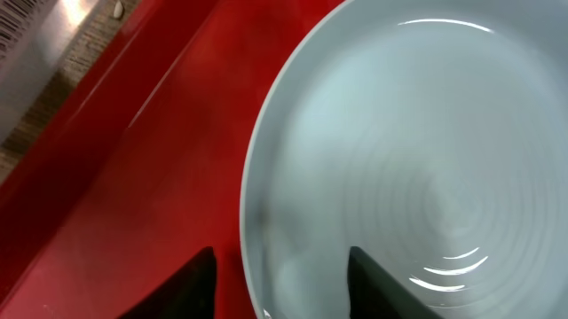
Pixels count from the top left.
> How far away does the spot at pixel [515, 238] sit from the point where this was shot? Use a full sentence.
The distance from the camera to the spot at pixel [515, 238] comes out to 13.7 cm.
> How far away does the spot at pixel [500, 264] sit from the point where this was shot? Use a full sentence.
The distance from the camera to the spot at pixel [500, 264] comes out to 13.5 cm.
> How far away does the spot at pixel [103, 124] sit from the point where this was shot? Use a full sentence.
The distance from the camera to the spot at pixel [103, 124] comes out to 10.1 cm.
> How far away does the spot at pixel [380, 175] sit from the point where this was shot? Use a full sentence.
The distance from the camera to the spot at pixel [380, 175] comes out to 12.5 cm.
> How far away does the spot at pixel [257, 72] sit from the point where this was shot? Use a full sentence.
The distance from the camera to the spot at pixel [257, 72] comes out to 11.8 cm.
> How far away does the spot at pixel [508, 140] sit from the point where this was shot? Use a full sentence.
The distance from the camera to the spot at pixel [508, 140] comes out to 13.7 cm.
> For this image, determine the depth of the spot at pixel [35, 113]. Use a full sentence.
Looking through the camera, the spot at pixel [35, 113] is about 10.1 cm away.
